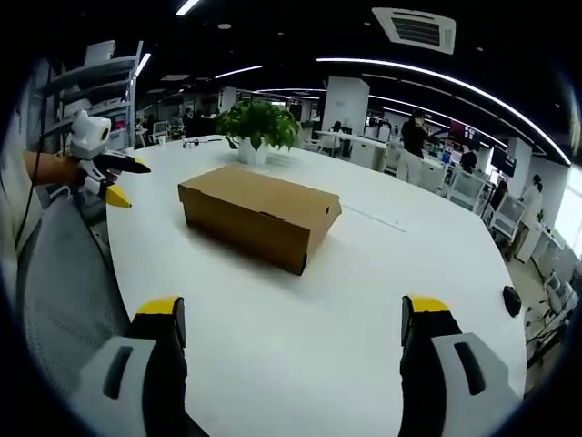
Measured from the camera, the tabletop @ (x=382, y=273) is 31.7 centimeters away.
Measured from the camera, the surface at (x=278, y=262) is 31.2 centimeters away.
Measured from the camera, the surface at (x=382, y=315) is 23.7 centimeters away.
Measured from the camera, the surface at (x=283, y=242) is 28.5 centimeters away.
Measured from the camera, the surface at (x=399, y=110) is 484.6 centimeters away.
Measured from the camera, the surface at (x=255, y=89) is 527.4 centimeters away.
